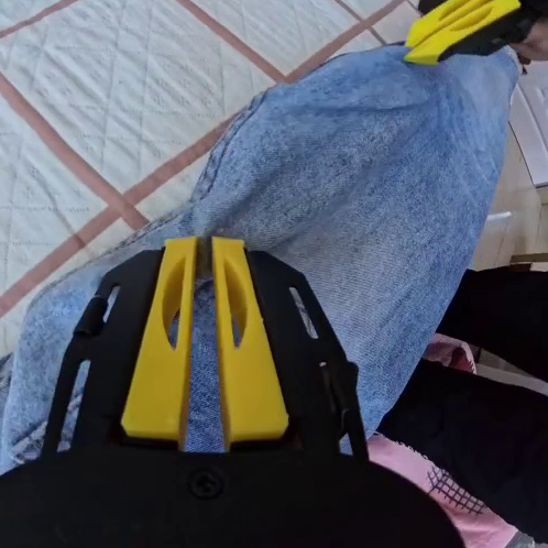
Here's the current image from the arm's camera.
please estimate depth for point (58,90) I'd estimate 16.9 centimetres.
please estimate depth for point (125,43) I'd estimate 19.1 centimetres.
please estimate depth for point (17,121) I'd estimate 15.5 centimetres.
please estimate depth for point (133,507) I'd estimate 4.2 centimetres.
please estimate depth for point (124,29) I'd estimate 19.0 centimetres.
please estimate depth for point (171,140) I'd estimate 20.9 centimetres.
